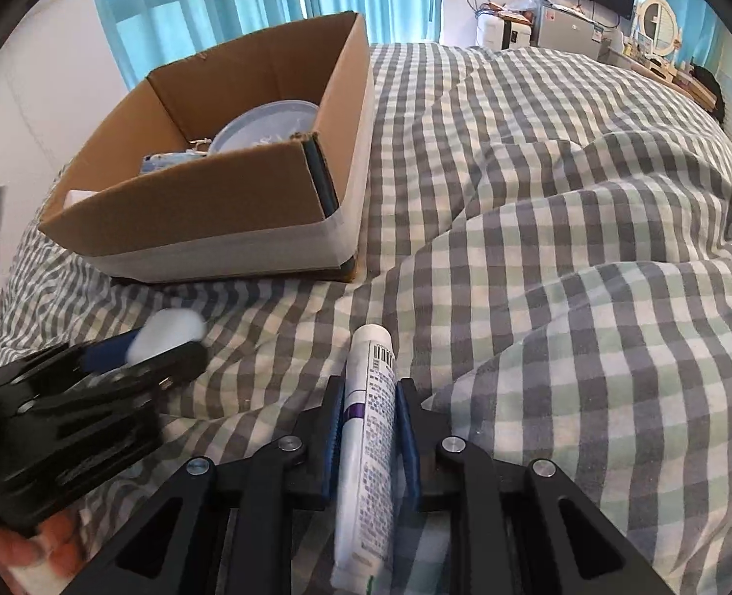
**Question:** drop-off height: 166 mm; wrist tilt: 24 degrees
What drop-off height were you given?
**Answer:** The drop-off height I was given is 166 mm.

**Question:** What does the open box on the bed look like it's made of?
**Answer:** It looks like it's made of cardboard.

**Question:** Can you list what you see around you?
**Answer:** I see a white tube between my gripper's jaws, another black gripper with a rounded white object, an open box with things inside, checked bedding, blue curtains and a round mirror in the background.

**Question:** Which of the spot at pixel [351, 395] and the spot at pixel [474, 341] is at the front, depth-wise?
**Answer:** the spot at pixel [351, 395]

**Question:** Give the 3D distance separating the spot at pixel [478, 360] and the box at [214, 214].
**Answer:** about 12.8cm

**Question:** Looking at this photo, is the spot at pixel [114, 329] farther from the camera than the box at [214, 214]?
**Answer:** yep

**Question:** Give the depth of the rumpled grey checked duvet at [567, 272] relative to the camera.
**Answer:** about 12.5cm

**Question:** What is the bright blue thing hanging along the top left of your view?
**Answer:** It's a blue curtain.

